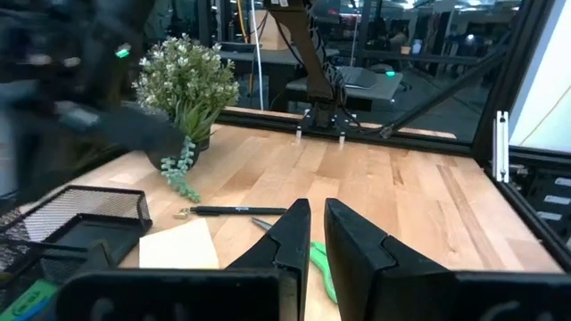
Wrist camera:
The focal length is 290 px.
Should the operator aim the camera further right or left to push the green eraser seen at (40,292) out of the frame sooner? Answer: right
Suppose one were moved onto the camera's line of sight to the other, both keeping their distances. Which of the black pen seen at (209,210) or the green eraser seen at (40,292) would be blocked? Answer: the black pen
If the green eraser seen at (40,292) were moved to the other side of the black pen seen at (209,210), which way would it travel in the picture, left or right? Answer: right
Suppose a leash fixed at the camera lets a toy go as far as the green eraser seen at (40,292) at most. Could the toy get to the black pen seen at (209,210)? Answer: no
